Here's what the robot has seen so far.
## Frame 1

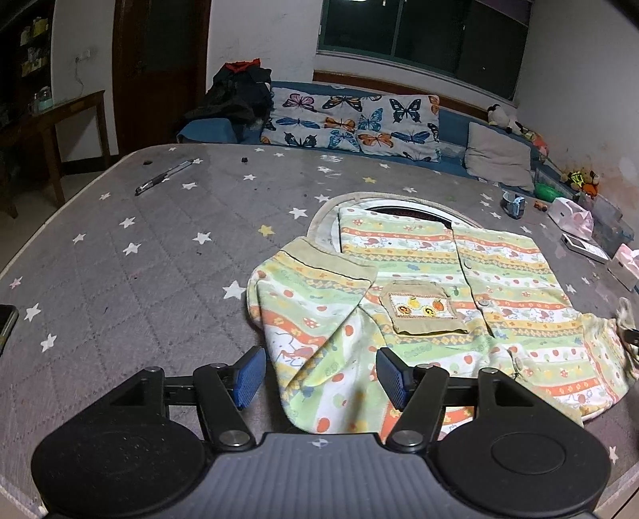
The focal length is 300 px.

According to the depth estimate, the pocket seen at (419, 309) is 11.0 in from the camera.
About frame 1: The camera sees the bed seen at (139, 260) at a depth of 11.3 in.
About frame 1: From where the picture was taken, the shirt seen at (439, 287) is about 12.1 in away.
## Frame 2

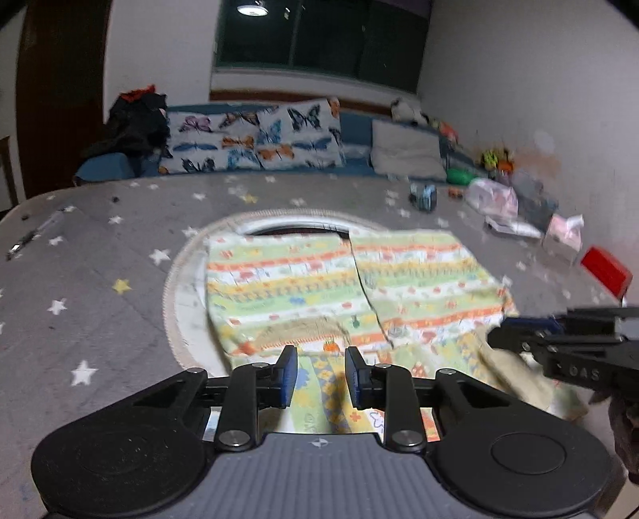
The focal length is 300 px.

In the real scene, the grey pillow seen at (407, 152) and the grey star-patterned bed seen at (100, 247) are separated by 85.1 in, point to point.
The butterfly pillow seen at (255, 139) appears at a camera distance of 66.6 in.
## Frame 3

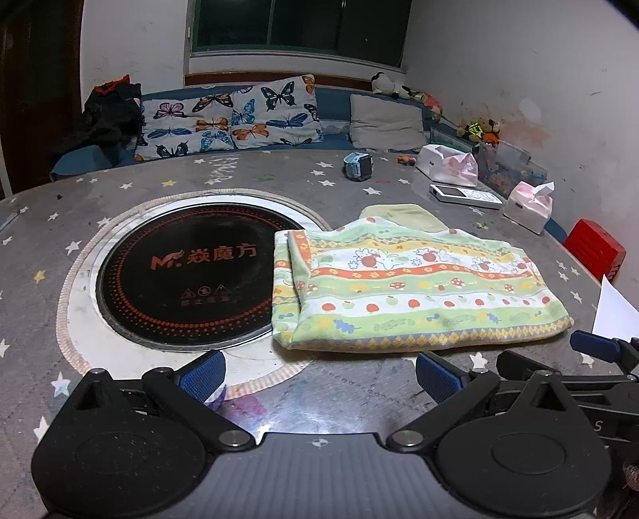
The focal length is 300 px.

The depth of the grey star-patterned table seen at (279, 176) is 18.2 in.
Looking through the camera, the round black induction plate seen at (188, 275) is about 10.7 in away.
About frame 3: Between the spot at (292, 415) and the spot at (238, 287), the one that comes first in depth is the spot at (292, 415).
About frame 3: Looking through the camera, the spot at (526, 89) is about 52.3 in away.
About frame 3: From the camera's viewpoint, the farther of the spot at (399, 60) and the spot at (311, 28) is the spot at (399, 60).
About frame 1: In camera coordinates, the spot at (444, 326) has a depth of 10.3 in.
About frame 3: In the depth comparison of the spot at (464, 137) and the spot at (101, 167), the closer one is the spot at (101, 167).
